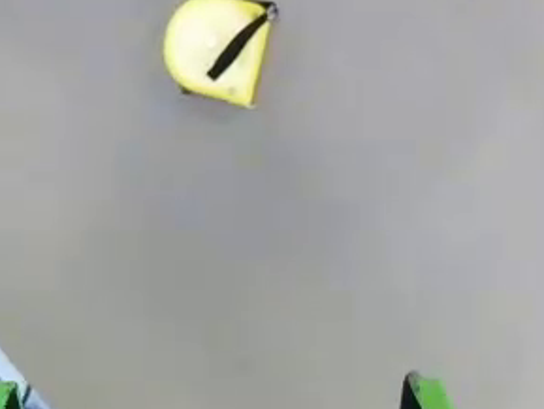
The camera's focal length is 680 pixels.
**Question:** dist the tape measure located at (217, 48) to the point at (31, 202) (centimeters)?
**Answer:** 15.3

**Question:** What's the distance from my viewpoint to the tape measure located at (217, 48) (centimeters)?
**Answer:** 37.9

**Question:** So how far is the point at (48, 127) from the point at (243, 408) (centimeters)?
**Answer:** 22.1

**Question:** Find the depth of the point at (55, 274). Measure in centimeters.
**Answer:** 41.9

**Question:** what's the real distance the point at (375, 238) to the point at (72, 57)
Measure in centimeters.
**Answer:** 21.8

**Question:** What is the distance between the camera and the point at (48, 127) (centimeters)?
**Answer:** 40.6

